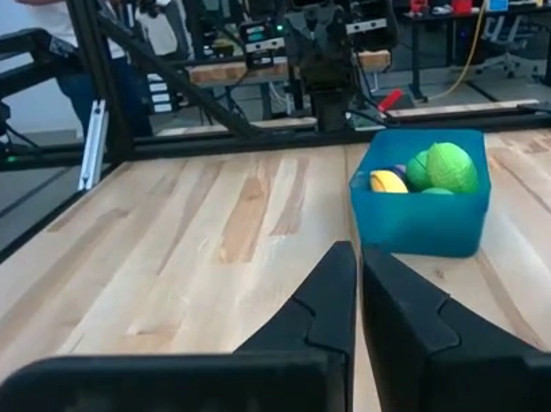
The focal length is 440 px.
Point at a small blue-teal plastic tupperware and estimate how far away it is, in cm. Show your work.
Pixel: (415, 222)
Edges: (350, 193), (489, 193)
Apparent span = 489 − 350 = 139 px
True span ≈ 11.9 cm
Depth = focal length × true span / apparent span = 440 × 11.9 / 139 = 37.7 cm
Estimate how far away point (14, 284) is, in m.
0.419
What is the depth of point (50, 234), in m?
0.512
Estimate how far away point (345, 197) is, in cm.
53.6
